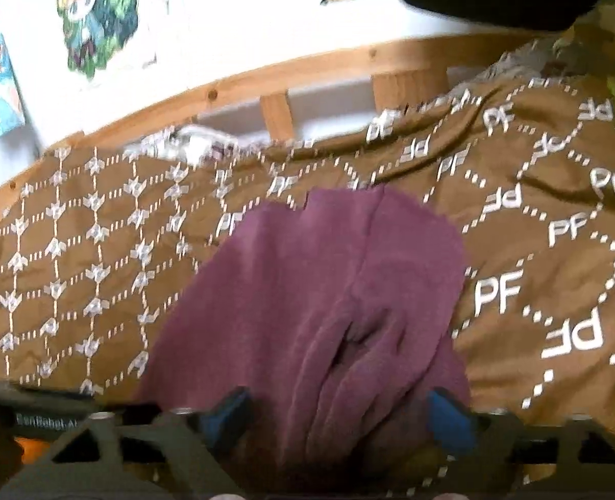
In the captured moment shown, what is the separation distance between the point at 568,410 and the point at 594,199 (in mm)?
174

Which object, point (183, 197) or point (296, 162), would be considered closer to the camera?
point (296, 162)

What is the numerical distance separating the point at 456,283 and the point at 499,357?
0.06 m

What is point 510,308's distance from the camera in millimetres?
203

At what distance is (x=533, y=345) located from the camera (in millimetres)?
172

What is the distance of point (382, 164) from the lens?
15.08 inches

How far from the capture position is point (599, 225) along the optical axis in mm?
201

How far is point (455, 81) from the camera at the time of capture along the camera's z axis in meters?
0.52

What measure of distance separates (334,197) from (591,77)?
0.29 m

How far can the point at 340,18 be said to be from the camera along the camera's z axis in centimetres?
56.7

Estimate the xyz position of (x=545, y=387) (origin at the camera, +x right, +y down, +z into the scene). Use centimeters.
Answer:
(11.6, 6.4, 15.0)

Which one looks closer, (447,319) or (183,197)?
(447,319)

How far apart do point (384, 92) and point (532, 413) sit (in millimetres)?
524

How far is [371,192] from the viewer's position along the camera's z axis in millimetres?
307

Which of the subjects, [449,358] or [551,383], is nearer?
[551,383]

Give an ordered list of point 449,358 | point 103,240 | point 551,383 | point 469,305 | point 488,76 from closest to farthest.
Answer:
1. point 551,383
2. point 449,358
3. point 469,305
4. point 488,76
5. point 103,240

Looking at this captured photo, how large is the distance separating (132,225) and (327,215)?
14.20 inches

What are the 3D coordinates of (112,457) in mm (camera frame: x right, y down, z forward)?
(-42, 41, 63)

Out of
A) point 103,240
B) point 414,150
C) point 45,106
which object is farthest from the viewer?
point 45,106

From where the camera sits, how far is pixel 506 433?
7.0 centimetres

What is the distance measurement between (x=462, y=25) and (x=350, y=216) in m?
0.47

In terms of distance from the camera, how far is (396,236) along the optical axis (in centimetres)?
26.2

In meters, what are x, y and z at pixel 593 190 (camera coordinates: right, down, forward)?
(0.203, -0.052, 0.218)
